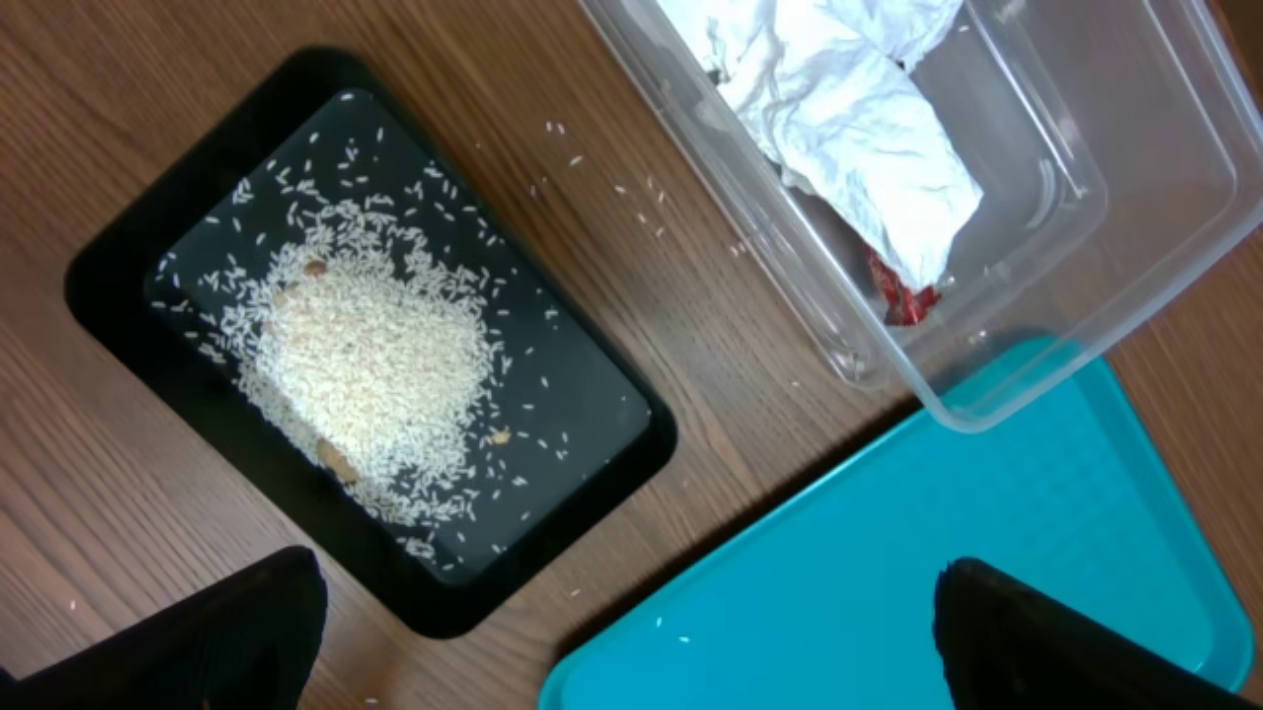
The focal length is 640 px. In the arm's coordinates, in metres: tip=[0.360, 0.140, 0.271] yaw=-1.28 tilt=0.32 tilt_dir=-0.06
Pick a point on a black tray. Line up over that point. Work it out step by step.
Black tray: at (322, 97)
Going straight down, the gripper lands at: (579, 340)
Offset right in the image ~ -0.133 m
Offset up in the image ~ 0.128 m
Image right, in the arm's axes = (cos(yaw), sin(yaw)) = (cos(-1.28), sin(-1.28)) = (0.287, -0.958)
Image up, in the arm's axes = (-sin(yaw), cos(yaw)) = (0.958, 0.287)
Move = offset right * image right + offset up * image up = -0.133 * (0.287, -0.958) + 0.128 * (0.958, 0.287) = (0.084, 0.164) m
Goal = tip + move = (0.360, 0.140) + (0.084, 0.164) = (0.444, 0.304) m
Distance to move = sqrt(0.084**2 + 0.164**2) = 0.184 m
Already lined up (within 0.02 m)? 0.184 >= 0.02, so no
